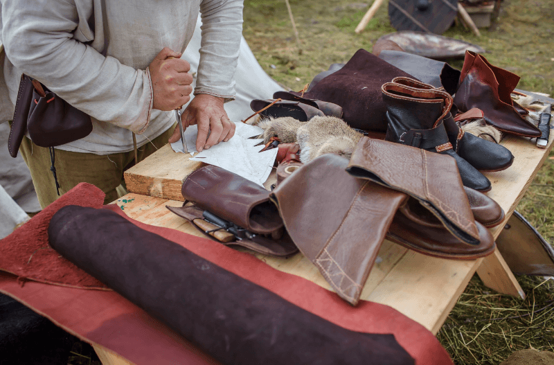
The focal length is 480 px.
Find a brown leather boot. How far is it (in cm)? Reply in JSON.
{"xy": [492, 95], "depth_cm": 124.3}
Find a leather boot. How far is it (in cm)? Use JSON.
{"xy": [469, 141], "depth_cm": 110.4}
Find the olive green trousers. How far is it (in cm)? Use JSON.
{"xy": [82, 168], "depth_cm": 122.6}
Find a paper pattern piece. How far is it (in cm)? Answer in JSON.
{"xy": [235, 152], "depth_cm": 118.3}
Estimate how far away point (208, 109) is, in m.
1.23
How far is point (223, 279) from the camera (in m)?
0.77
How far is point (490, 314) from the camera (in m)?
1.51
